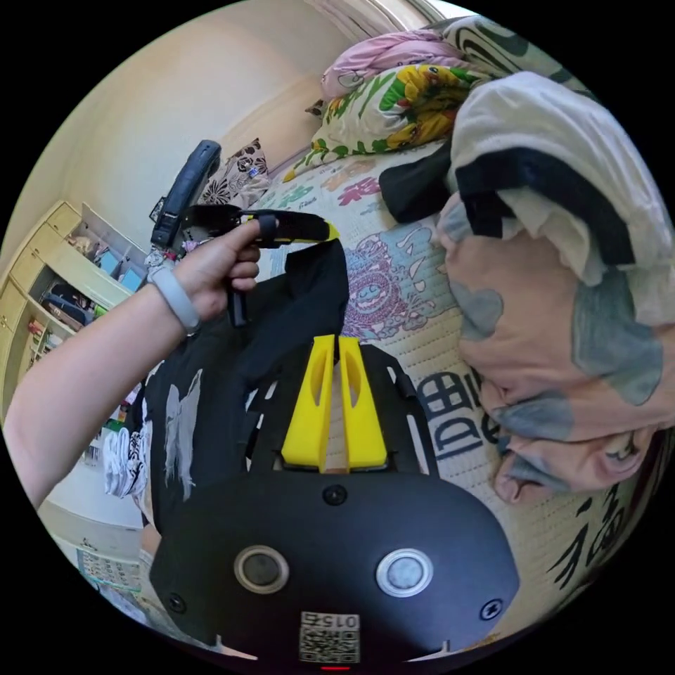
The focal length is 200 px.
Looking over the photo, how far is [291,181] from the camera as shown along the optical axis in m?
0.735

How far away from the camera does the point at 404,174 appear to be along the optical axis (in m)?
0.235

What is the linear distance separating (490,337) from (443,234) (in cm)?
11.7

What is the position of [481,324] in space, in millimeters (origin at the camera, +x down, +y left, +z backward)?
(-13, -103, -121)

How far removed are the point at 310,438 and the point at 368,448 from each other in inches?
0.80

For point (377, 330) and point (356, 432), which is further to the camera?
point (377, 330)

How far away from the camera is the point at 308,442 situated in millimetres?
62

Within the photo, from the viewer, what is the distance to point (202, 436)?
255mm

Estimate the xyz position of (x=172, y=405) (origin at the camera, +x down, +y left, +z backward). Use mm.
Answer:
(157, 415, -370)

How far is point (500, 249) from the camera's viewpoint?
10.1 cm

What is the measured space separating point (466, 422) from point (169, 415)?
58.6 centimetres

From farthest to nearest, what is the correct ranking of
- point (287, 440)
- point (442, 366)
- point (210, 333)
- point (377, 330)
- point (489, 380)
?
point (210, 333) > point (377, 330) > point (442, 366) > point (489, 380) > point (287, 440)

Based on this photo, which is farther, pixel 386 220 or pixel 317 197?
pixel 317 197

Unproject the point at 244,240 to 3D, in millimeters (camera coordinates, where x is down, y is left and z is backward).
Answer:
(-105, 98, -174)

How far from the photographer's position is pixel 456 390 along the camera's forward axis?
13.9 cm

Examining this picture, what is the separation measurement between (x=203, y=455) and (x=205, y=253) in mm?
292

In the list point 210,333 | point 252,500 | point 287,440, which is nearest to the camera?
point 252,500

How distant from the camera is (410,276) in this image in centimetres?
20.4

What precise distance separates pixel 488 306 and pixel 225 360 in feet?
1.174

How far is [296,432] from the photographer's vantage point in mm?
66

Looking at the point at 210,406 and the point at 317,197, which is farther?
the point at 317,197

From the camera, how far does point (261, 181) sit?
93.6 centimetres

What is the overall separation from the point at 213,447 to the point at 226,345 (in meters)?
0.173
